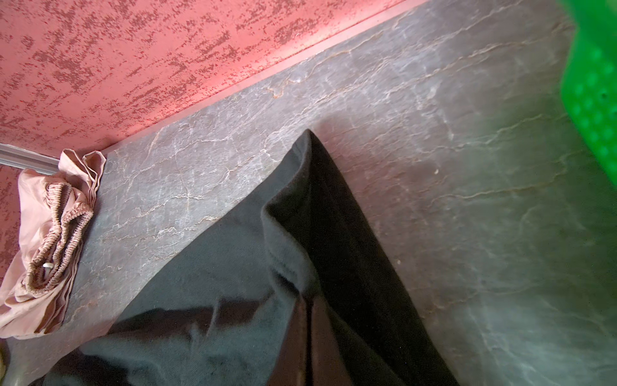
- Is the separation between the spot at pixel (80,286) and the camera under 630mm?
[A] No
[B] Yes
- B
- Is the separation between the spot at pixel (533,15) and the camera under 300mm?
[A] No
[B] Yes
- B
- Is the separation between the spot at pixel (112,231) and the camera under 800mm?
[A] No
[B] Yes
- B
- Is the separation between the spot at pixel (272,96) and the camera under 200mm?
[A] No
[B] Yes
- A
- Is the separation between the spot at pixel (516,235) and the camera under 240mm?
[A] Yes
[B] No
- A
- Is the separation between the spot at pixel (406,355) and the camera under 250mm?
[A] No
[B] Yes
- B
